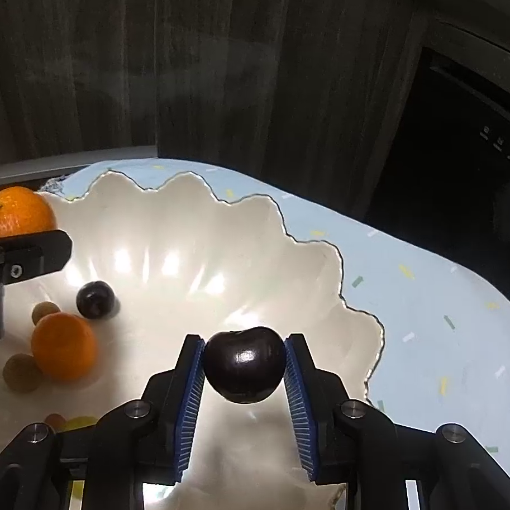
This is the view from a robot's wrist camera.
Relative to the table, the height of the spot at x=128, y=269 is 0.027 metres.
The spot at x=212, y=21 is 0.159 metres above the table.
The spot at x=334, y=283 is 0.061 metres above the table.
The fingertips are 0.105 metres off the table.
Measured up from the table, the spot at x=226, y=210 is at 0.062 metres.
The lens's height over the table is 0.223 metres.
